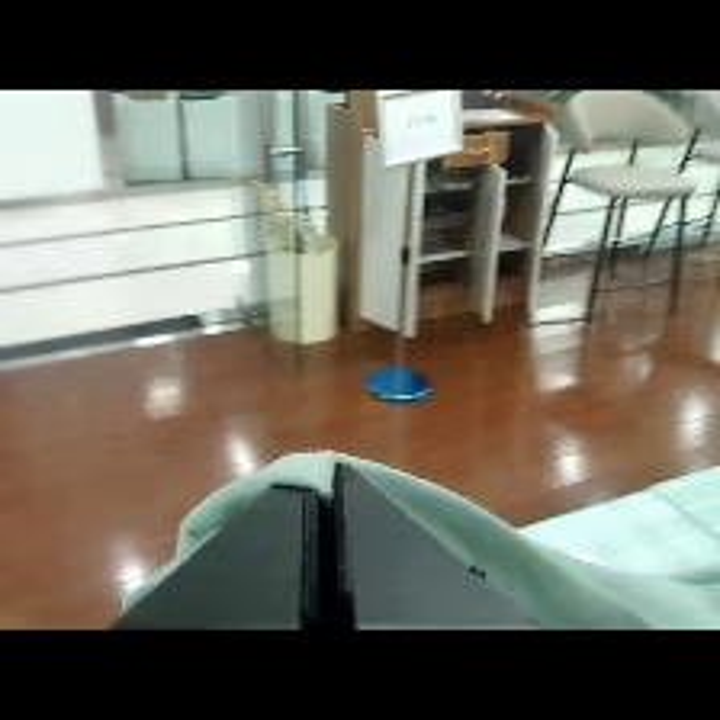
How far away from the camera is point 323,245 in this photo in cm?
264.4

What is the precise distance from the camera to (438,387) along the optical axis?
2422 mm

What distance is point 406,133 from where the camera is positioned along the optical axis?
2.057 metres

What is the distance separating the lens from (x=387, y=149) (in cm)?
204.6

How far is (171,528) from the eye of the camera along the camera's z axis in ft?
5.963

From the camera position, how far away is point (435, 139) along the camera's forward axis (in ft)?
6.920

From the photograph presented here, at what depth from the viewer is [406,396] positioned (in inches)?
92.44
